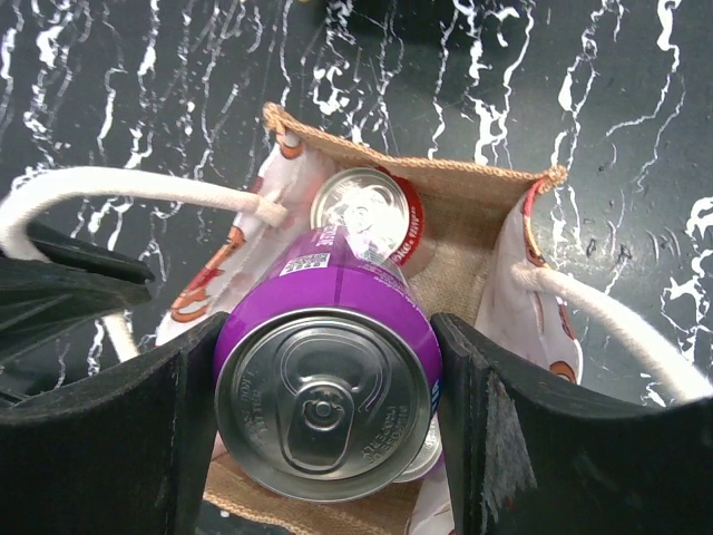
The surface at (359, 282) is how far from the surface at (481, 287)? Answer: The direct distance between the surface at (481, 287) and the surface at (359, 282) works out to 223 millimeters.
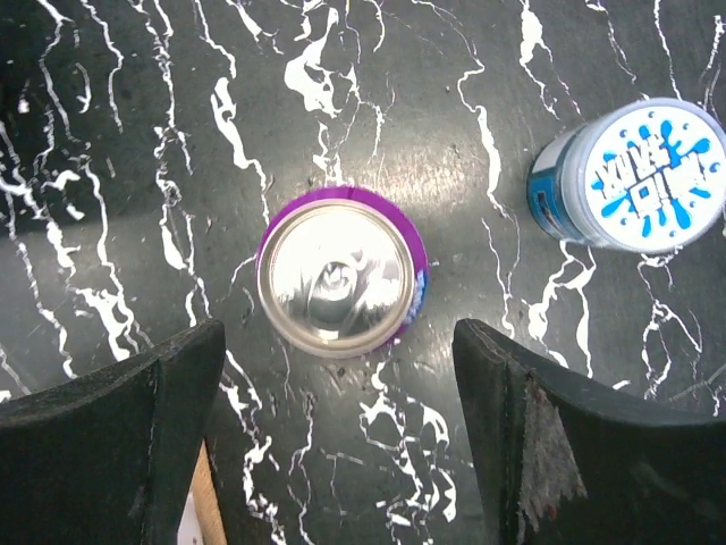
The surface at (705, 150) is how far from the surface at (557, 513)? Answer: The direct distance between the surface at (557, 513) and the surface at (705, 150) works out to 176 millimeters.
